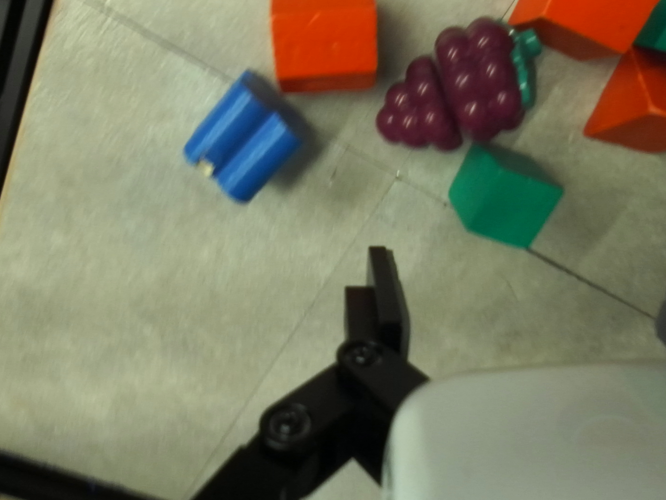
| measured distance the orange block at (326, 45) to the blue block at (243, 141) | 5 cm |
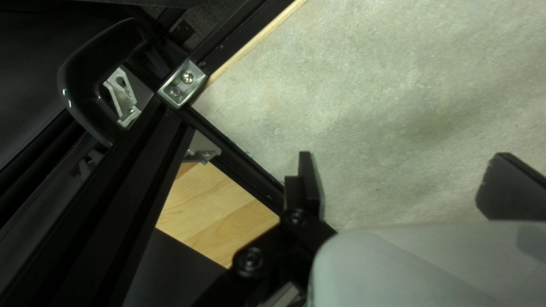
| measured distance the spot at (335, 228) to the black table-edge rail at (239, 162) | 15 cm |
